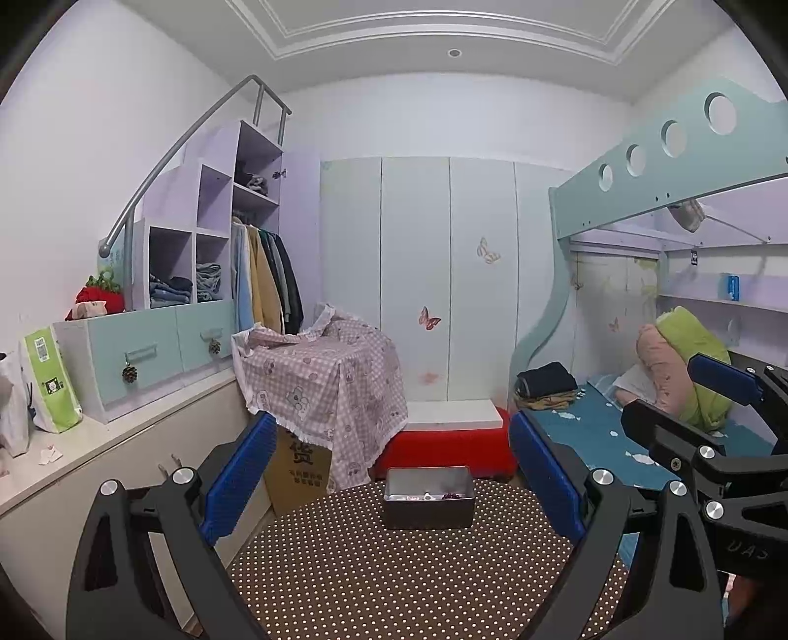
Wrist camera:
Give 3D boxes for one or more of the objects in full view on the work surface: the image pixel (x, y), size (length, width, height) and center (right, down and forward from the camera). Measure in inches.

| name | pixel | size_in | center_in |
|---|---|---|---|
| dark metal box | [418, 498] | [5.9, 3.8, 2.7] | [2.2, 11.8, 17.5] |

